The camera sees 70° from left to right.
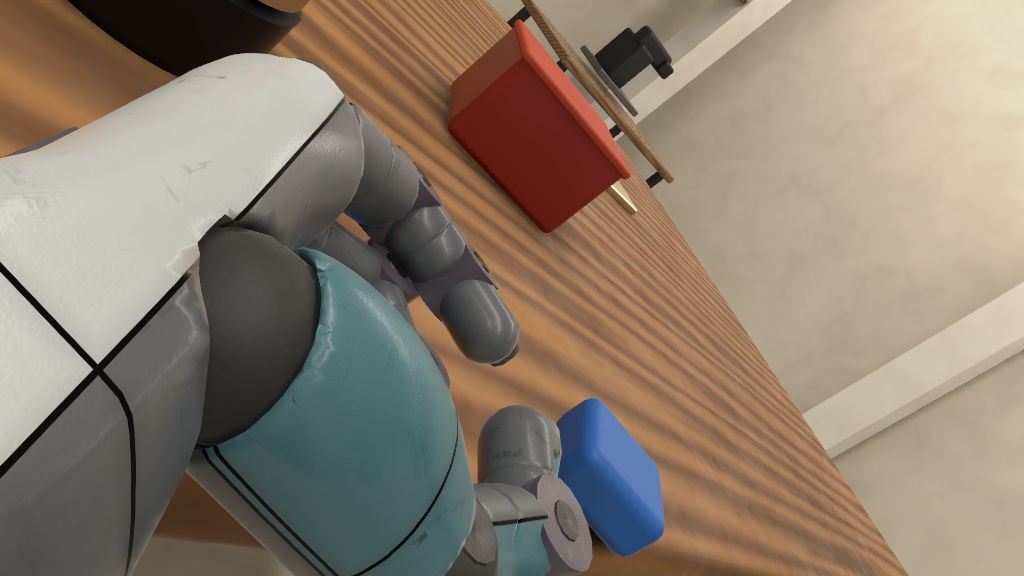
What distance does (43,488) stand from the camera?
6.5 cm

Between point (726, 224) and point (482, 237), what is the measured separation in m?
5.83

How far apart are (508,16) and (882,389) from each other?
4.06 meters

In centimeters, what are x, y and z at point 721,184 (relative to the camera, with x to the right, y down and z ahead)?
(178.1, -88.0, 618.2)

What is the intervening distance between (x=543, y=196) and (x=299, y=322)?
517mm

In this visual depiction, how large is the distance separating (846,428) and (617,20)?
12.960 ft

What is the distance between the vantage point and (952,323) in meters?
4.79

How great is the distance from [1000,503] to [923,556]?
21.26 inches

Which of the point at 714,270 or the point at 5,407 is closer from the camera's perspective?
the point at 5,407

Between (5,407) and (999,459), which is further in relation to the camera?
(999,459)

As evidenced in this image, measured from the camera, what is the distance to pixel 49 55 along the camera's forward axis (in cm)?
23.7

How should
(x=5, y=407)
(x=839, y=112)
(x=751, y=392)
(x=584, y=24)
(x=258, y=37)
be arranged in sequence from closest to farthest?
(x=5, y=407) → (x=258, y=37) → (x=751, y=392) → (x=839, y=112) → (x=584, y=24)

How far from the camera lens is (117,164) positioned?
8.9 centimetres

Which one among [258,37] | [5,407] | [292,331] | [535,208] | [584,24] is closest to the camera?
[5,407]

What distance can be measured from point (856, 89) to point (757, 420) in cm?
569.2

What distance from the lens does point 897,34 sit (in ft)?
18.88

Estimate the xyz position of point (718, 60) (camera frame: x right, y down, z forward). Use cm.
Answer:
(189.6, -208.9, 668.0)

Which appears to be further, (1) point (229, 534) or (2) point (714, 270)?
(2) point (714, 270)

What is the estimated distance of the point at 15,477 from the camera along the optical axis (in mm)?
63

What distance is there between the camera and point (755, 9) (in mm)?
5831

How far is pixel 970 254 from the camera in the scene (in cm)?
487.4

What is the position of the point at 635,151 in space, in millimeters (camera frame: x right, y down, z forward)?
(1163, -1286, 6852)

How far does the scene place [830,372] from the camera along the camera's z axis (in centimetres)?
511.5
